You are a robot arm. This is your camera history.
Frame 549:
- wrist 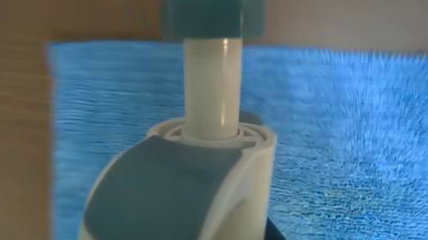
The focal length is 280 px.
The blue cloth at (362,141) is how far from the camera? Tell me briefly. It's about 18.4 cm away.
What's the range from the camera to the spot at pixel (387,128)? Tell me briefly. Roughly 18.1 cm from the viewpoint.
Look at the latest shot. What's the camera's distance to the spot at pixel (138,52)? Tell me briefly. Depth: 19.5 cm.
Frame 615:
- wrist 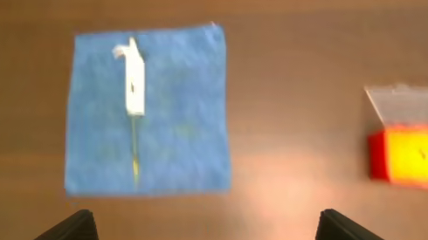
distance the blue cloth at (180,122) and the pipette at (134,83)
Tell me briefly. ~10.9 cm
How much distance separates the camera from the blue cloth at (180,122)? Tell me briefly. Estimated at 51.1 cm.
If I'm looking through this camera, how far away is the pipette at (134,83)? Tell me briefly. 50.4 cm.
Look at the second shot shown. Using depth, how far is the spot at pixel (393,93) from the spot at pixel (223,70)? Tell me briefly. I'd say 30.4 cm.
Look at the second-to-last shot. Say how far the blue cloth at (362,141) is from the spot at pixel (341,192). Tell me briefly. Estimated: 3.7 cm.
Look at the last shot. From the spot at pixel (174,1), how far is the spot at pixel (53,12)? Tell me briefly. Approximately 25.3 cm.
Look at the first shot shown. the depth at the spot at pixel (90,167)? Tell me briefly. It's roughly 21.2 cm from the lens.
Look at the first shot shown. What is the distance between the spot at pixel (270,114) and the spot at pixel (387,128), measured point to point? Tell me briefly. Close to 7.2 cm.
